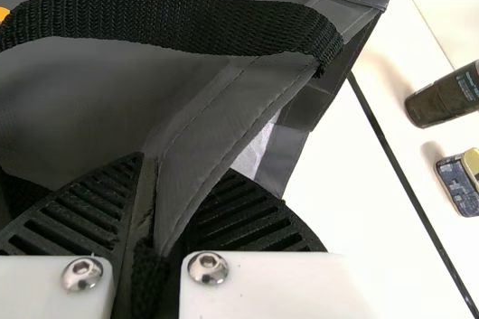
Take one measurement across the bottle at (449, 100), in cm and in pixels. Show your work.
Real span ≈ 6.3 cm
Endpoints: (439, 79), (457, 116)
Apparent span = sqrt((457 - 439)^2 + (116 - 79)^2) = 41 px
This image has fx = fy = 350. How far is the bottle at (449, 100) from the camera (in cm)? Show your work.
Distance from the camera = focal length * real span / apparent span = 350 * 6.3 / 41 = 53.8 cm
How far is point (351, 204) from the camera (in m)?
0.47
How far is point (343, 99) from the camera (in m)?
0.54
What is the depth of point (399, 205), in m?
0.51
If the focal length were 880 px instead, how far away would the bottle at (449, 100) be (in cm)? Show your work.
Distance from the camera = focal length * real span / apparent span = 880 * 6.3 / 41 = 135.2 cm
